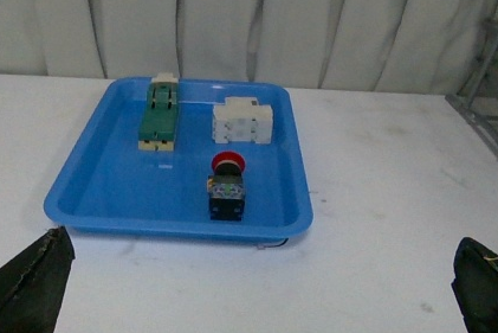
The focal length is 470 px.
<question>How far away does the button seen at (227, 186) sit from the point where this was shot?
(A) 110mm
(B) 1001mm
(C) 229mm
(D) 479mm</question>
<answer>D</answer>
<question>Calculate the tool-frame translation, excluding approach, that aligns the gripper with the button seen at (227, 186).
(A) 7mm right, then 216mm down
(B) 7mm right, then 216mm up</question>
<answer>A</answer>
